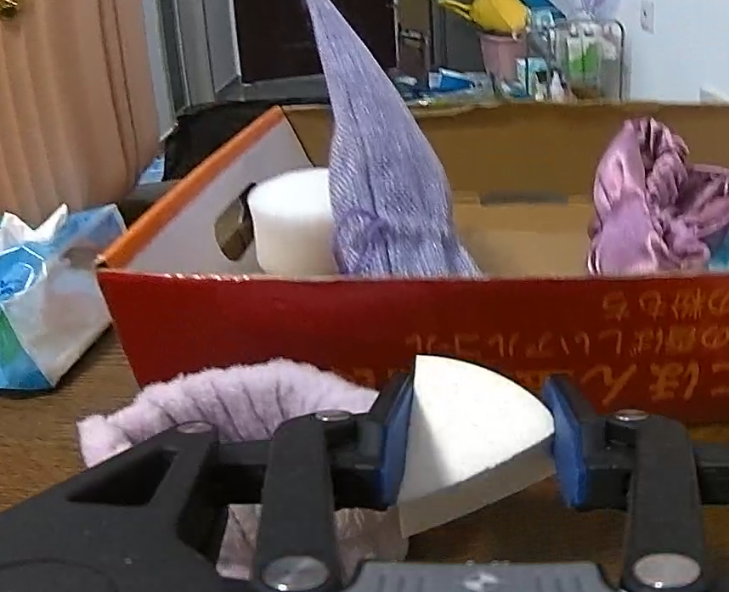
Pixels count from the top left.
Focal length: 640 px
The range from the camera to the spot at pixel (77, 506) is 7.4 cm.
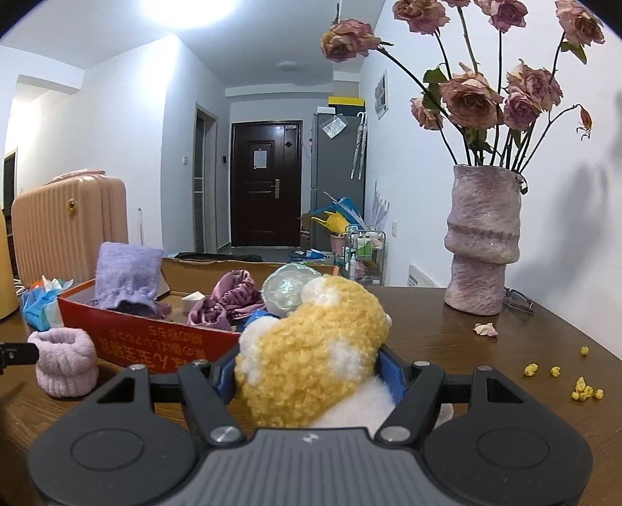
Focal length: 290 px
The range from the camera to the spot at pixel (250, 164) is 436.8 cm.
